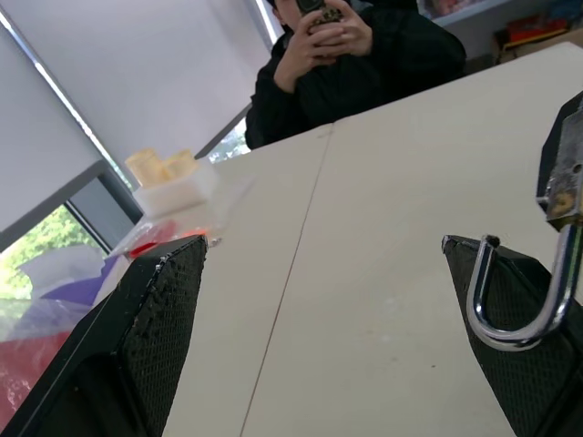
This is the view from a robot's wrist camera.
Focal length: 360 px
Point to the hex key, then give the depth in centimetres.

This image doesn't seem to have a hex key in it.

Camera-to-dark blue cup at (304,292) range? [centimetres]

No dark blue cup in view, so I can't say.

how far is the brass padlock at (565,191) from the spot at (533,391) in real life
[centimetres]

About 3.6 centimetres.

